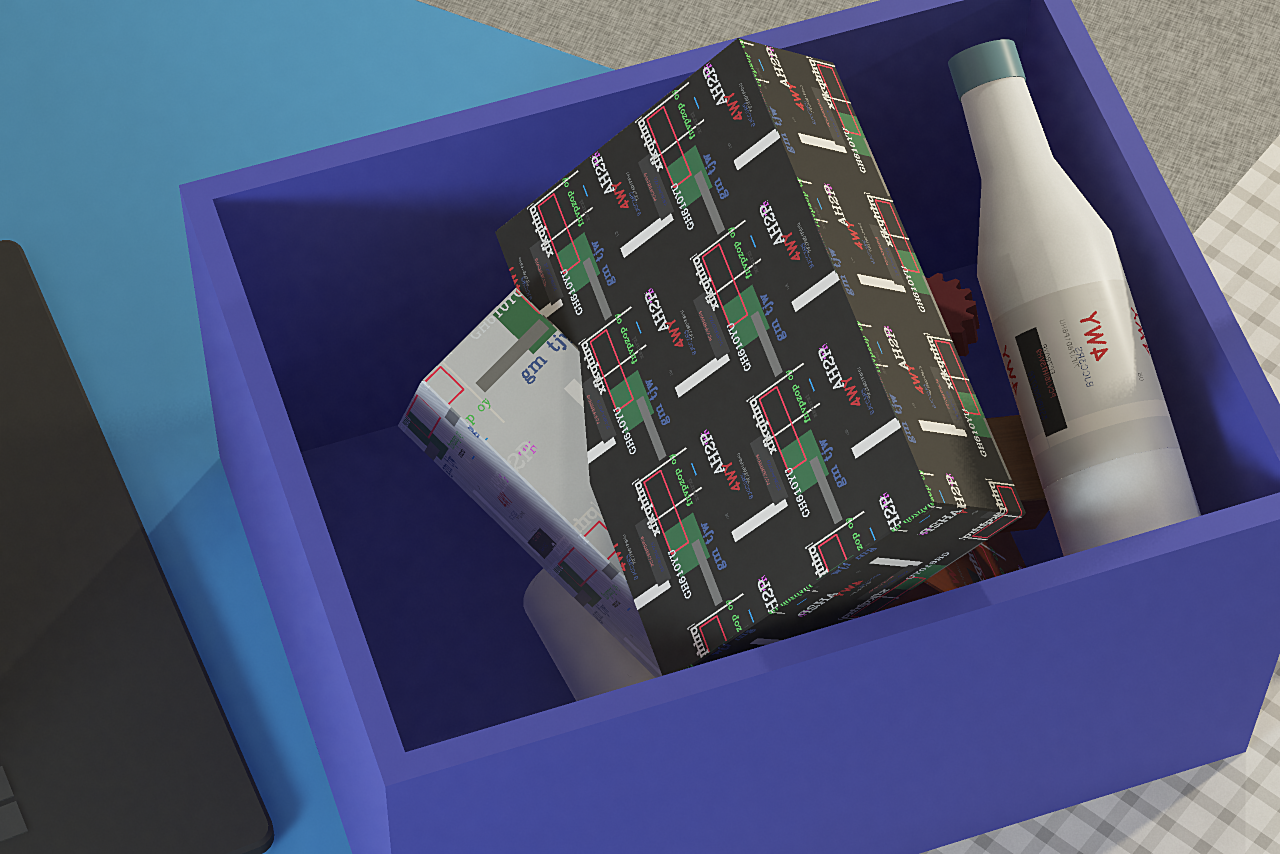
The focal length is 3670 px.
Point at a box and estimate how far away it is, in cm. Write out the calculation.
Pixel: (758, 363)
Edge pixels: (640, 115), (854, 618)
Size in the image = sqrt((854 - 640)^2 + (618 - 115)^2) = 547 px
True size ≈ 22.6 cm
Depth = focal length * true size / size in the image = 3670 * 22.6 / 547 = 151.6 cm
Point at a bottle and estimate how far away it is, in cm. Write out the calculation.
Pixel: (1066, 324)
Edge pixels: (979, 45), (1132, 535)
Size in the image = sqrt((1132 - 979)^2 + (535 - 45)^2) = 513 px
True size ≈ 22.3 cm
Depth = focal length * true size / size in the image = 3670 * 22.3 / 513 = 159.5 cm
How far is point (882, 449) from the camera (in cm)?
142.3
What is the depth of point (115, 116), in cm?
185.5
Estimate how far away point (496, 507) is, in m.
1.588
